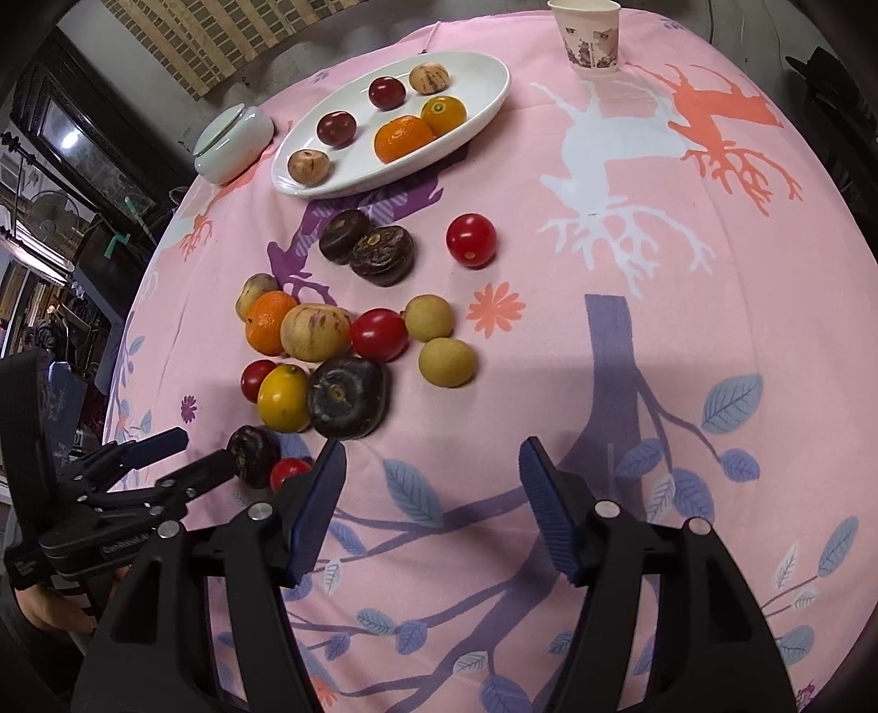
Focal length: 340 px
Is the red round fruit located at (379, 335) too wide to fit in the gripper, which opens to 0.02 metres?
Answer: Yes.
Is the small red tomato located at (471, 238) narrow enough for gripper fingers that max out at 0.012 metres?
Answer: No.
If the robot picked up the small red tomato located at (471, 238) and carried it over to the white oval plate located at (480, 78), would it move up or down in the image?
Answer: Up.
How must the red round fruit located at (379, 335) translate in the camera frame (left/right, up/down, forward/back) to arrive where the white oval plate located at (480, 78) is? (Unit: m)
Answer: Right: 0.08 metres; up: 0.27 metres; forward: 0.07 metres.
